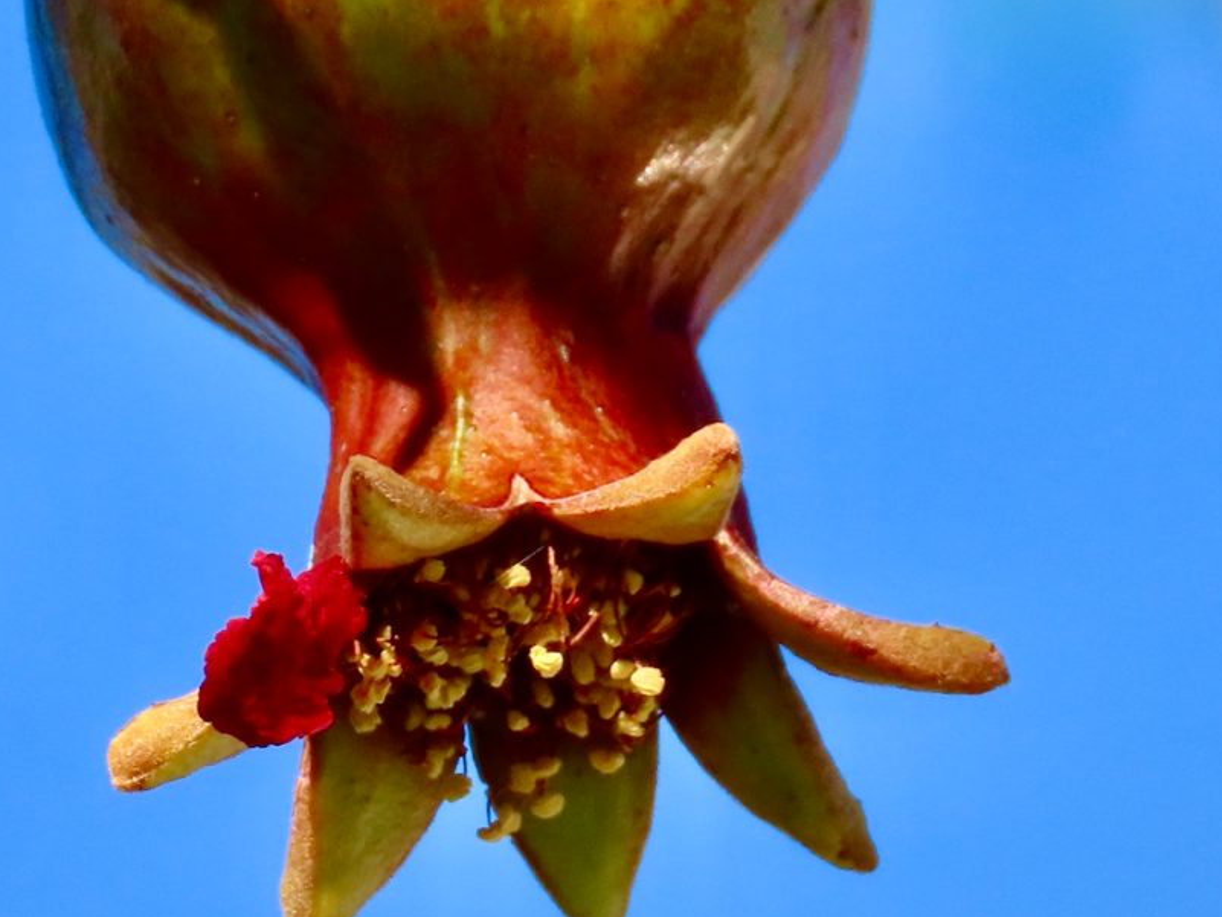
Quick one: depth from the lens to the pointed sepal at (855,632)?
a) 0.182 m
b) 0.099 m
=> a
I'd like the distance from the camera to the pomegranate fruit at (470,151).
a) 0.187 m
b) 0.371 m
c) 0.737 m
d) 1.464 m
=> a
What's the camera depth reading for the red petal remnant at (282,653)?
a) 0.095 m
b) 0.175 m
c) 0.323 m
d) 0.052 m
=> b
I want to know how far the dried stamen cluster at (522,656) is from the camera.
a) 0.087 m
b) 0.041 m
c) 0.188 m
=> c
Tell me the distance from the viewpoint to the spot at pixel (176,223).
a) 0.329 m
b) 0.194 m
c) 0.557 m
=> b
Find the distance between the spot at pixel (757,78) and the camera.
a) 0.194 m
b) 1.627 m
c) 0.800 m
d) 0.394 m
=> a
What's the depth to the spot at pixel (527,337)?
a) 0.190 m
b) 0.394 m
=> a
